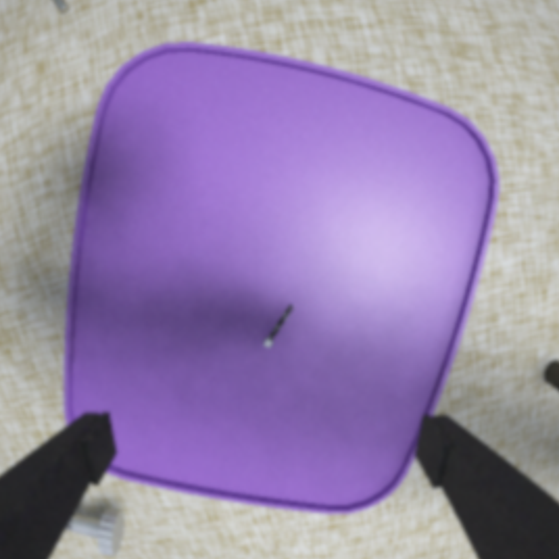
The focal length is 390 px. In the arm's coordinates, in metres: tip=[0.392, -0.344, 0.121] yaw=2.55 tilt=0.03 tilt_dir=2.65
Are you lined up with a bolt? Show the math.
Bolt: at (278, 326)
Where the gripper would land: (260, 326)
Gap right in the picture ≈ 0.010 m
Gap up in the picture ≈ 0.001 m
Picture right, in the arm's axes = (cos(yaw), sin(yaw)) = (cos(2.55), sin(2.55)) = (-0.830, 0.558)
Picture up, in the arm's axes = (-sin(yaw), cos(yaw)) = (-0.558, -0.830)
Move = gap right × picture right + gap up × picture up = 0.010 × (-0.830, 0.558) + 0.001 × (-0.558, -0.830) = (-0.009, 0.005) m
Goal = tip + move = (0.392, -0.344) + (-0.009, 0.005) = (0.383, -0.339) m
Length of the move = √((-0.009)² + 0.005²) = 0.010 m
Lined up (within 0.02 m)? 0.010 < 0.02, so yes
